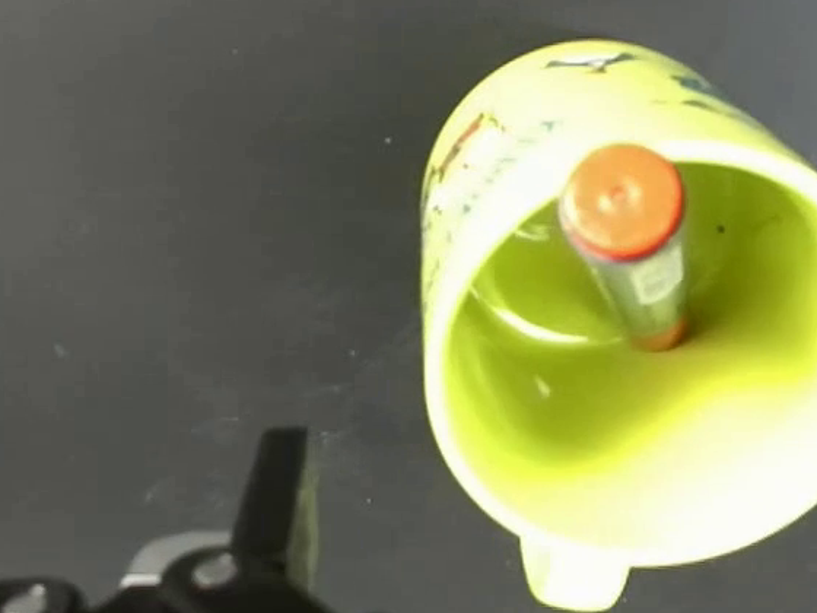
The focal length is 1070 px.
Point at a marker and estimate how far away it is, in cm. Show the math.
Location: (625, 194)
Edges: (574, 249), (681, 247)
Apparent size = sqrt((681 - 574)**2 + (249 - 247)**2) = 107 px
True size ~ 1.6 cm
Distance from the camera = focal length * true size / apparent size = 1070 * 1.6 / 107 = 16.0 cm
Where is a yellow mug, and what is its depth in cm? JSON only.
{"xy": [644, 457], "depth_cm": 24.5}
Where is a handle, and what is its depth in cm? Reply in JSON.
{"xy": [579, 581], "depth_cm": 24.5}
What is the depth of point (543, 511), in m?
0.22
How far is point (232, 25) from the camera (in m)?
0.26
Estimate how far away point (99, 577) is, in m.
0.34
